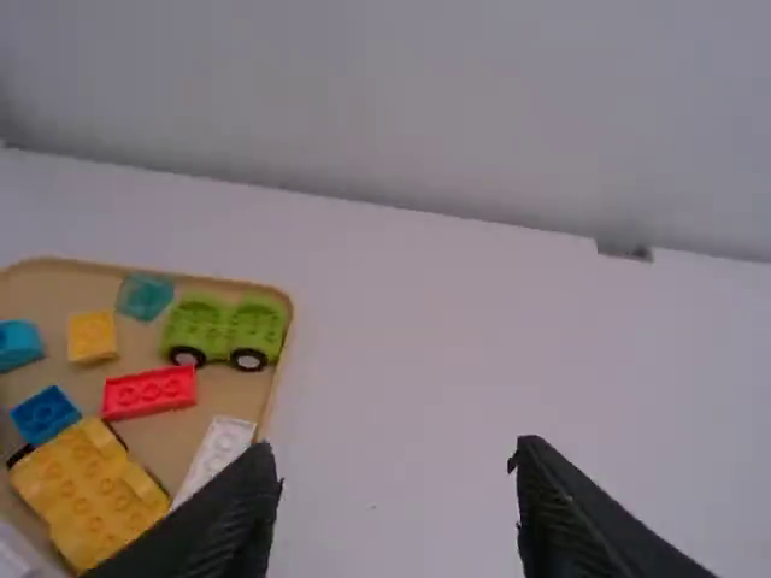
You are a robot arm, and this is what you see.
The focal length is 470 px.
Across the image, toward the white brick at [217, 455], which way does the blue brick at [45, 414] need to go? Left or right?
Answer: Right.
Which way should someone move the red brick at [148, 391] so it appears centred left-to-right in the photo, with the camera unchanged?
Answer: Right.
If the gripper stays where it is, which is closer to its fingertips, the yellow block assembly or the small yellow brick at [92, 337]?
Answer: The yellow block assembly.
